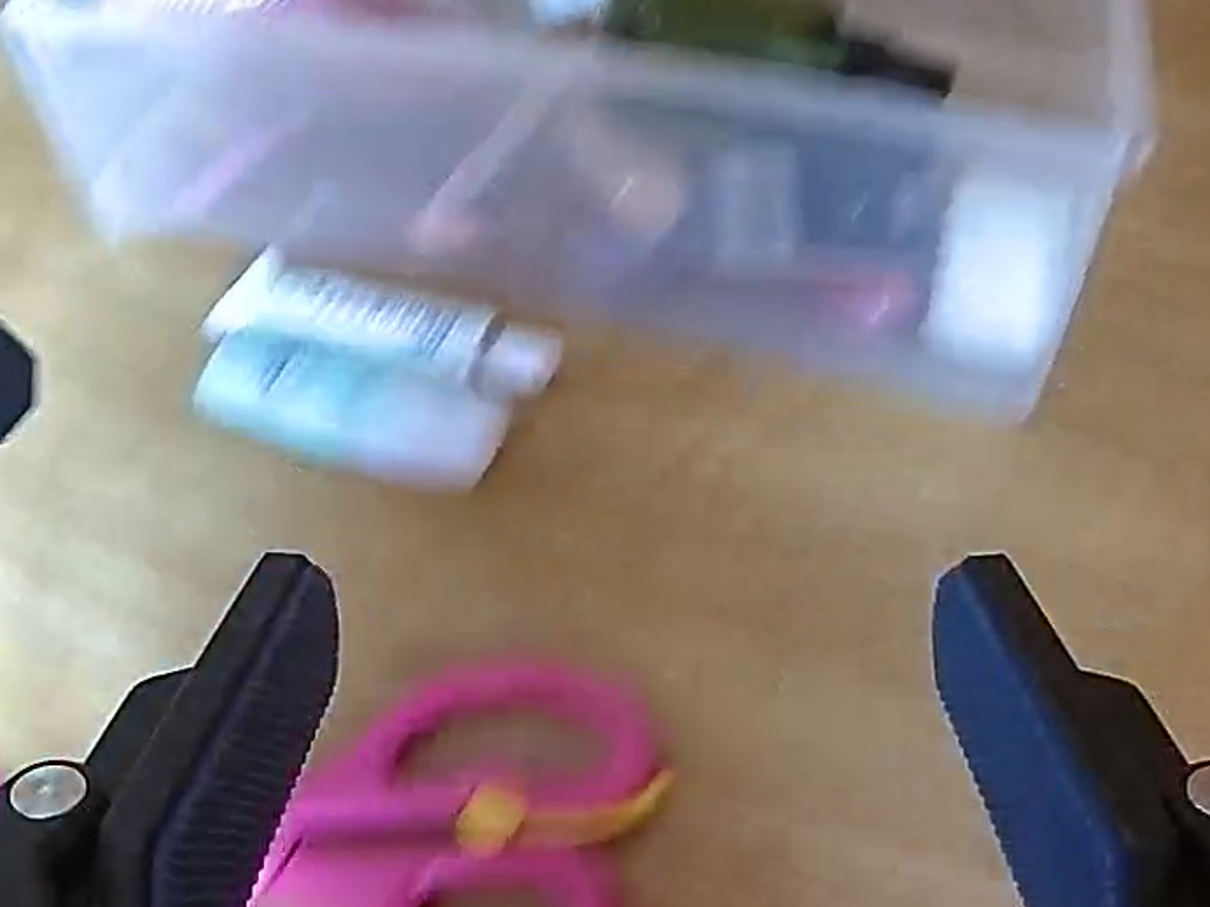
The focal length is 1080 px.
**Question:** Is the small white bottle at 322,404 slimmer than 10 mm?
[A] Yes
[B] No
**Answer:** B

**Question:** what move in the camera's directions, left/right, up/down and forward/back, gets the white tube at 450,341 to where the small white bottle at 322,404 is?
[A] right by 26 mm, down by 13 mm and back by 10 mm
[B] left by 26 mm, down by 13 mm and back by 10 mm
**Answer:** B

